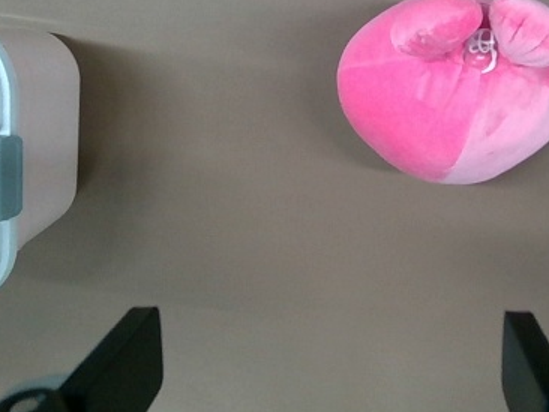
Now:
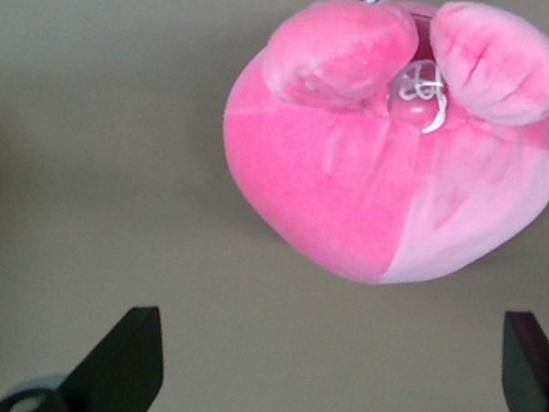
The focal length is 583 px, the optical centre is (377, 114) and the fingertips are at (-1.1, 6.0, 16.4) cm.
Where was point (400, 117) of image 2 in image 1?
[469, 63]
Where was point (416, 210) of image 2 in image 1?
[476, 121]
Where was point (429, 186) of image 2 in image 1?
[485, 106]
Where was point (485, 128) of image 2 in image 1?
[519, 71]
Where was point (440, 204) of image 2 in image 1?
[490, 118]
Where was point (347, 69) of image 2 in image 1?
[446, 31]
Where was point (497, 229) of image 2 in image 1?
[524, 143]
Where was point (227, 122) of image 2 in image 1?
[341, 73]
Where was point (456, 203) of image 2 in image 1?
[500, 119]
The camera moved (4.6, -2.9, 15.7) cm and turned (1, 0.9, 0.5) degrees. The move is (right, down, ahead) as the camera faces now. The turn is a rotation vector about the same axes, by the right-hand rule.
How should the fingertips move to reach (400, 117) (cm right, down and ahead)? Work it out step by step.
Match in image 1: (469, 63)
Lens distortion: small
Corrected for the turn = (469, 63) rotated by (-1, -0.9, -0.5) degrees = (459, 73)
Parallax in x = 459 - 400 = 59 px
Pixels from centre = 459 - 377 = 82 px
Depth = (focal length · move right - pixels from centre · move ahead) / parallax = (583 · 4.6 - 82 · 15.7) / 59 = (2681.8 - 1287.4) / 59 = 1394.4 / 59 = 23.6 cm
Right of the camera = (x - centre x) · depth / focal length = (400 - 377) · 23.6 / 583 = 0.9 cm
Down from the camera = (y - centre y) · depth / focal length = (117 - 114) · 23.6 / 583 = 0.1 cm
From the fingertips = (right, down, depth) - fingertips = (0.9, 0.1, 23.6) - (-1.1, 6.0, 16.4) = (2.0, -5.9, 7.2) cm
Is that point where the fingertips would close? no
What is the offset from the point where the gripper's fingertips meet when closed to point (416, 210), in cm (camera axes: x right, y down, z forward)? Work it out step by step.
Match in image 1: (476, 121)
Lens distortion: small
Corrected for the turn = (476, 121) rotated by (-1, -0.9, -0.5) degrees = (467, 130)
Parallax in y = 130 - 210 = -80 px
Pixels from centre = 130 - 114 = 16 px
Depth = (focal length · move down - pixels from centre · move ahead) / parallax = (583 · (-2.9) - 16 · 15.7) / (-80) = (-1690.7 - 251.2) / (-80) = -1941.9 / (-80) = 24.3 cm
Right of the camera = (x - centre x) · depth / focal length = (416 - 377) · 24.3 / 583 = 1.6 cm
Down from the camera = (y - centre y) · depth / focal length = (210 - 114) · 24.3 / 583 = 4.0 cm
From the fingertips = (right, down, depth) - fingertips = (1.6, 4.0, 24.3) - (-1.1, 6.0, 16.4) = (2.7, -2.0, 7.9) cm
Is that point where the fingertips would close? no
